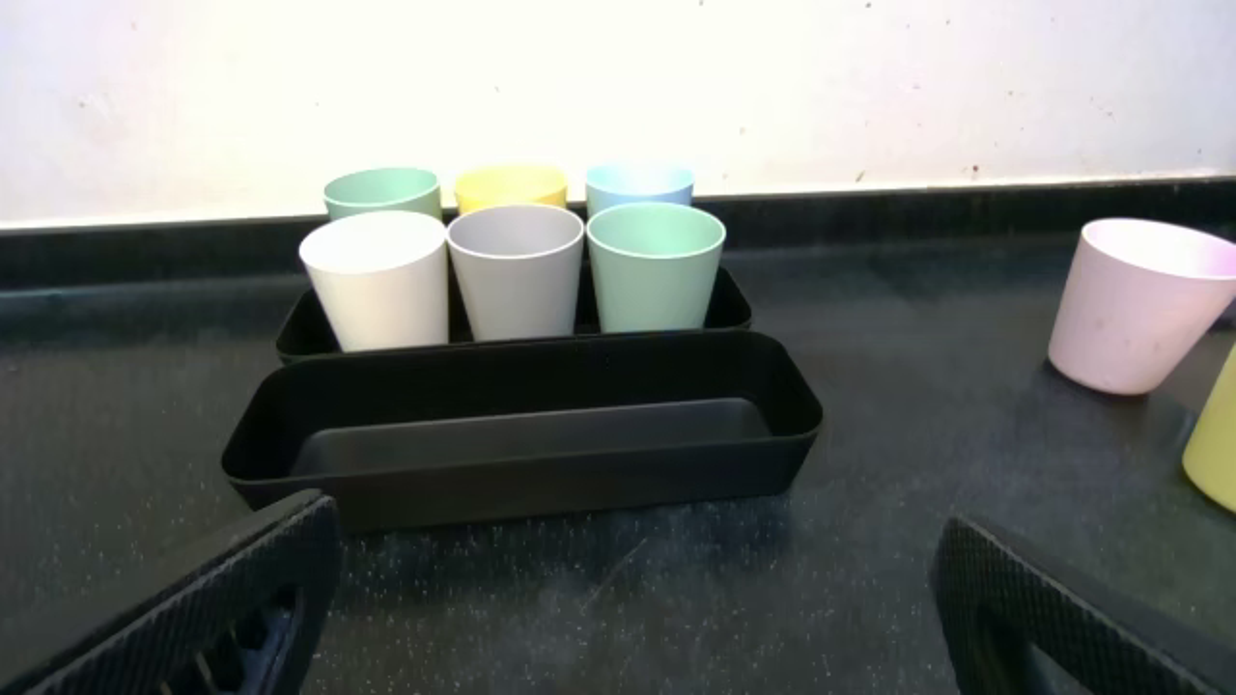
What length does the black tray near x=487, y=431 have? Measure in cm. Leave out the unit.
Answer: 25.8
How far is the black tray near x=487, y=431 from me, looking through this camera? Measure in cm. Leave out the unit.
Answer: 32.8
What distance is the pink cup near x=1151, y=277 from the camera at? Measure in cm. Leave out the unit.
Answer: 31.6
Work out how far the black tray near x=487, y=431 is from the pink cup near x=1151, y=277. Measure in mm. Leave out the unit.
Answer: 350
